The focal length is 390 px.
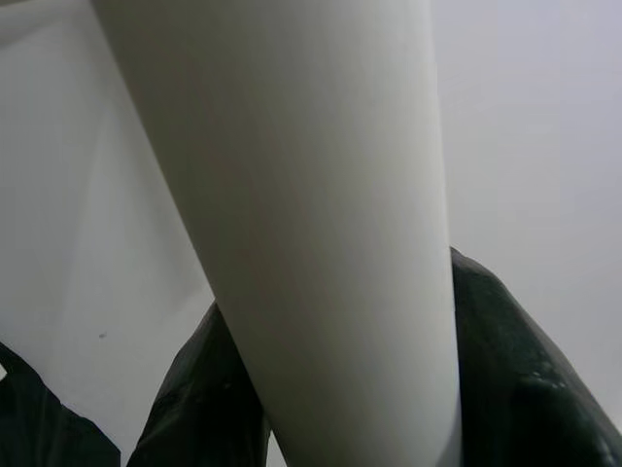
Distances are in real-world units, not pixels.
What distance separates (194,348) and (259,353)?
0.013 m

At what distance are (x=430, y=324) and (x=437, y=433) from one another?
18 millimetres

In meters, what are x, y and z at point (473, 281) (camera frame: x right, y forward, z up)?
(0.028, 0.069, -0.010)

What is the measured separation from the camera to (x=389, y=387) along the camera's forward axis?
57mm

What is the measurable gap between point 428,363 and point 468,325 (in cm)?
1.1

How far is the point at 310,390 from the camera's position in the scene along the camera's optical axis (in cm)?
5.8

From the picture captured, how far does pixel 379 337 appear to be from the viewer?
0.181ft

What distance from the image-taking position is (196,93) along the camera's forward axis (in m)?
0.053

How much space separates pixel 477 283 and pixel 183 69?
57 mm

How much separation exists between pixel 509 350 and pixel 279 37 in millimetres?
55

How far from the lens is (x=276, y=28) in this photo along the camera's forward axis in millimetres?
49

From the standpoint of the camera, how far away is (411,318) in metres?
0.056

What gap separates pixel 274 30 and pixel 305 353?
4.4 cm

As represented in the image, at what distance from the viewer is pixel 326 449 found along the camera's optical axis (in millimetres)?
61

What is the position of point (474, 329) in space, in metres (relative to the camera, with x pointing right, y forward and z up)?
(0.026, 0.062, -0.016)

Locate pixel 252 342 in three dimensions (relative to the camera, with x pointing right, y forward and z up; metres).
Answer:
(-0.009, 0.061, -0.018)

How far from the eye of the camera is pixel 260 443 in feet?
0.214

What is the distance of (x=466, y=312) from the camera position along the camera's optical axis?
0.065 metres
